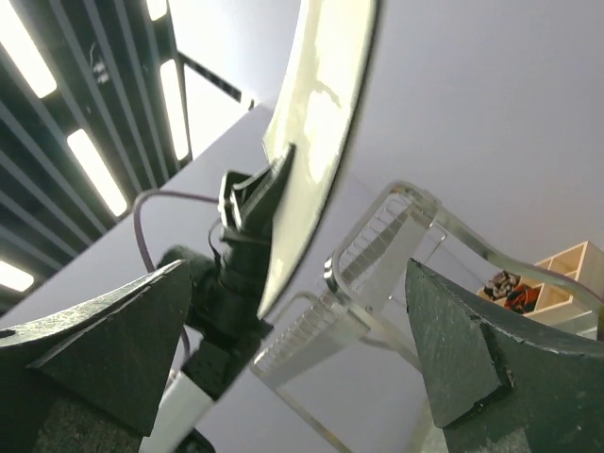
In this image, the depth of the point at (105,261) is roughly 89.8 centimeters.
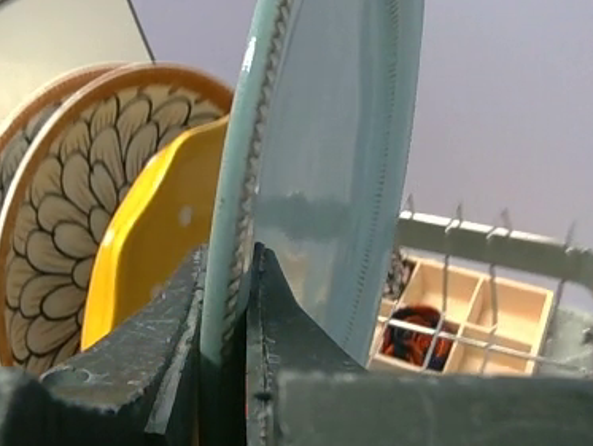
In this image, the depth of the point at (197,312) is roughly 10.1 centimeters.
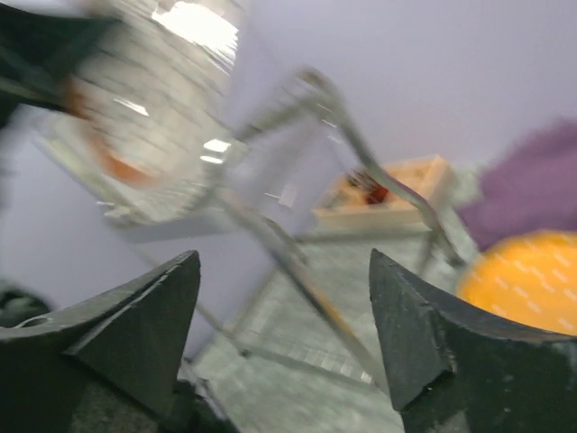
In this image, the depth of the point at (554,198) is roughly 53.3 centimeters.
